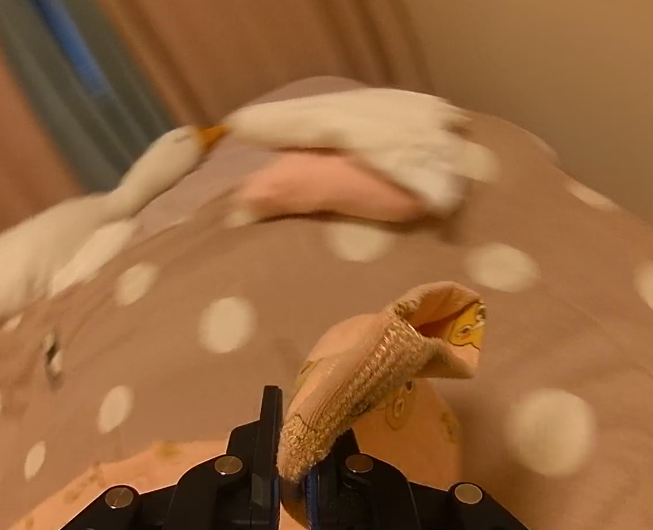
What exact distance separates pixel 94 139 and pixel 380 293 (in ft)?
3.58

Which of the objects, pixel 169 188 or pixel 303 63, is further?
pixel 303 63

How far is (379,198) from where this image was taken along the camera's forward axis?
40.4 centimetres

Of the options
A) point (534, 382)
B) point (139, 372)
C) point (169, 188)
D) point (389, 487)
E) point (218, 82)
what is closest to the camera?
point (389, 487)

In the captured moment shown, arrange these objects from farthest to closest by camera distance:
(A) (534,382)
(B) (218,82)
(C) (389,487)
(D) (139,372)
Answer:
1. (B) (218,82)
2. (D) (139,372)
3. (A) (534,382)
4. (C) (389,487)

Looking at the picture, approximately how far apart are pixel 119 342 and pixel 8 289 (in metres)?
0.34

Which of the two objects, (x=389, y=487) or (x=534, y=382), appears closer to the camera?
(x=389, y=487)

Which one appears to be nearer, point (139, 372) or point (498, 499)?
point (498, 499)

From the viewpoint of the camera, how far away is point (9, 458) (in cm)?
36.8

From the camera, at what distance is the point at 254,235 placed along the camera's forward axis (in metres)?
0.49

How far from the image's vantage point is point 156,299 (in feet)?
1.55

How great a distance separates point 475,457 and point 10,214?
149.7 centimetres

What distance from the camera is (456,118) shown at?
19.60 inches

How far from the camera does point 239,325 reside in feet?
1.41

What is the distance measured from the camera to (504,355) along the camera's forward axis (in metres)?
0.28

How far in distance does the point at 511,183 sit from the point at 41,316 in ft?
2.67

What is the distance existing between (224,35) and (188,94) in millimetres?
234

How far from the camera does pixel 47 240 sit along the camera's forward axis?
0.57 meters

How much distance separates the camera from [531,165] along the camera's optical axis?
1.504 ft

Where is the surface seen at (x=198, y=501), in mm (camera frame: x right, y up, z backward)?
(-26, -49, -59)

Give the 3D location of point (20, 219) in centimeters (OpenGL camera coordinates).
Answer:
(-111.7, 21.2, -94.4)

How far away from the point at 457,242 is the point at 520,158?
20.4 cm

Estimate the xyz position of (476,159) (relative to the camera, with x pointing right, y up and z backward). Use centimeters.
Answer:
(21.9, 15.7, -46.9)
